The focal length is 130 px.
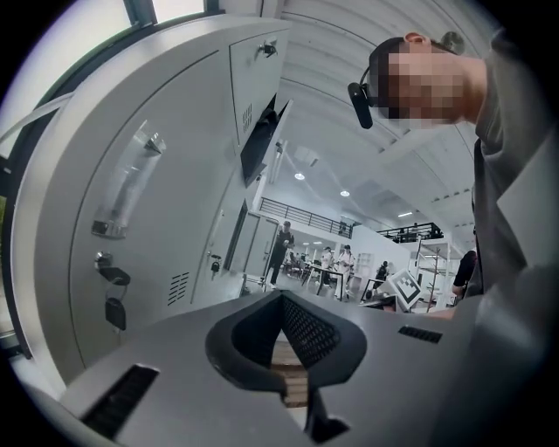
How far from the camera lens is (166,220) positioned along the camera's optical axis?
152 mm

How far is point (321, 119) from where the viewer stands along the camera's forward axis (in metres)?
1.446

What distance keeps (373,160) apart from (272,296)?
239.6 cm

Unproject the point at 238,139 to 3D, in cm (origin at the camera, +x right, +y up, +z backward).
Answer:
(-10.3, 22.6, -31.2)

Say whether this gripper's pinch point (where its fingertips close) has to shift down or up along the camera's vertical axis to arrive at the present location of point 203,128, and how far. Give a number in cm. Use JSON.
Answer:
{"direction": "up", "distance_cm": 20.0}

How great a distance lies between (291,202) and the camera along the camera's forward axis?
220.02 inches

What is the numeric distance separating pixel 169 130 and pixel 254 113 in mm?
348

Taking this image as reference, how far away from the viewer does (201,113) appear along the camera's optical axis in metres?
0.140

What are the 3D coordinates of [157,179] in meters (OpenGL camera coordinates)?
(-0.136, 0.050, -0.116)

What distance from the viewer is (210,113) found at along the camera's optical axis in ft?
0.516

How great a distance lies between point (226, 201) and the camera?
390 millimetres

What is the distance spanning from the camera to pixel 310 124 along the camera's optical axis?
5.157 feet

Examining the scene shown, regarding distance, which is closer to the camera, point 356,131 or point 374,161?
point 356,131

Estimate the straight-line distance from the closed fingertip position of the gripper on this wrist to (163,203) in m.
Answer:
0.175

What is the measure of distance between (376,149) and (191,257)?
2.437 m

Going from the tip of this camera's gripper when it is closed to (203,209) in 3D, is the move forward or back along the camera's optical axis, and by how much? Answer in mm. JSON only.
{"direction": "forward", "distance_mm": 152}

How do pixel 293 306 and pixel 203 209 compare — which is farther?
pixel 203 209

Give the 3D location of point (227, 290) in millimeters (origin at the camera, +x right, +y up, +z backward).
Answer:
(-372, -513, -903)

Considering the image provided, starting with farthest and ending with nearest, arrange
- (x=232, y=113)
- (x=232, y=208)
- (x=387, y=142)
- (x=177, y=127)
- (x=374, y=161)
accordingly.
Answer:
1. (x=374, y=161)
2. (x=387, y=142)
3. (x=232, y=208)
4. (x=232, y=113)
5. (x=177, y=127)

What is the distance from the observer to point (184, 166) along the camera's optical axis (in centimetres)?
15.7

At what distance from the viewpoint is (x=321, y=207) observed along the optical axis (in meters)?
5.559

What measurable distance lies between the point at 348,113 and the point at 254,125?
1633 millimetres

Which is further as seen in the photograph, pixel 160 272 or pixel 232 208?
pixel 232 208

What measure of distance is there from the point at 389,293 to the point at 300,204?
555.6cm

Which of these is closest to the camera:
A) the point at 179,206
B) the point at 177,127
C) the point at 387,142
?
the point at 177,127

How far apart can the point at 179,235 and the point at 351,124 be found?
2110 mm

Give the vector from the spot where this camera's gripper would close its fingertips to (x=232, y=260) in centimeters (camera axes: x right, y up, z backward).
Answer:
(-30.2, -20.1, -73.2)
